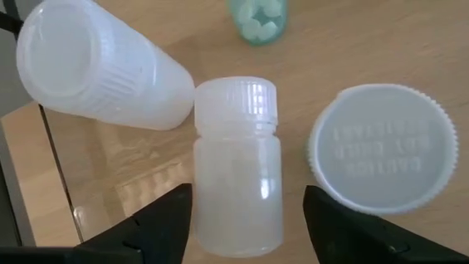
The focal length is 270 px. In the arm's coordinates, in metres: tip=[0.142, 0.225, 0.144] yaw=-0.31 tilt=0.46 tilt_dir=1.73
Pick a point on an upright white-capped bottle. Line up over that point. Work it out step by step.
Upright white-capped bottle: at (236, 166)
Going straight down, the gripper lands at: (249, 198)
Gap right in the image ≈ -0.001 m
Gap up in the image ≈ 0.013 m
Image right, in the arm's axes = (cos(yaw), sin(yaw)) = (cos(-0.31), sin(-0.31)) = (0.952, -0.305)
Image up, in the arm's axes = (-sin(yaw), cos(yaw)) = (0.305, 0.952)
Move = gap right × image right + gap up × image up = -0.001 × (0.952, -0.305) + 0.013 × (0.305, 0.952) = (0.003, 0.013) m
New position = tip + move = (0.142, 0.225) + (0.003, 0.013) = (0.145, 0.238) m
Distance to move = √(0.003² + 0.013²) = 0.013 m
Lined up before moving (within 0.02 m)? 0.013 < 0.02, so yes
